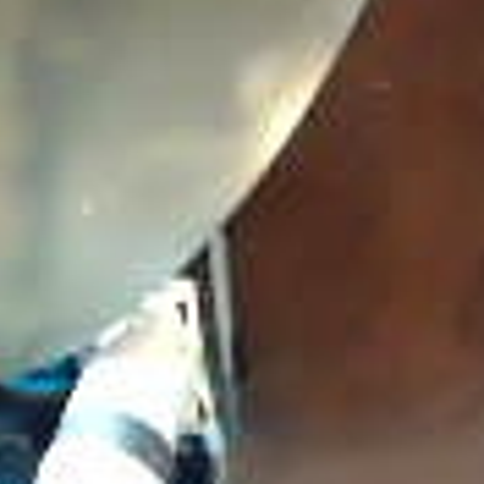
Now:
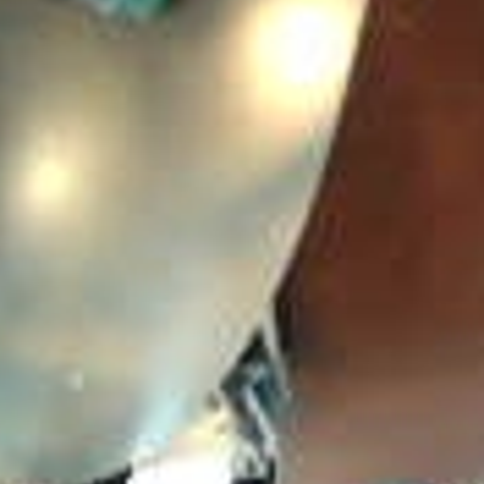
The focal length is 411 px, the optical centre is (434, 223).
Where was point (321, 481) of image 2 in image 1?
out of view
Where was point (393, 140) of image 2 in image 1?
[364, 190]
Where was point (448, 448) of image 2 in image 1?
out of view
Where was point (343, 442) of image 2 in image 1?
out of view
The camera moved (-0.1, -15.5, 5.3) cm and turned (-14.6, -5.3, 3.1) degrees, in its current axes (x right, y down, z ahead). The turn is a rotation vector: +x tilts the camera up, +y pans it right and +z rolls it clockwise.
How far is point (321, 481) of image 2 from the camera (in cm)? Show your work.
Match in image 1: out of view, so can't triangulate
Estimated depth ~ 179.6 cm
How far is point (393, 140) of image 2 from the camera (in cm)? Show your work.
Match in image 1: (364, 190)
Lens distortion: small
Corrected for the turn = (364, 190) rotated by (14.6, 5.3, -3.1) degrees = (395, 84)
Disparity in y = 84 - 140 = -56 px
Pixels from centre = 84 - 223 = -139 px
Depth = (focal length * move down - pixels from centre * move ahead) / disparity = (411 * (-15.5) - (-139) * 5.3) / (-56) = (-6370.5 - (-736.7)) / (-56) = -5633.8 / (-56) = 100.6 cm
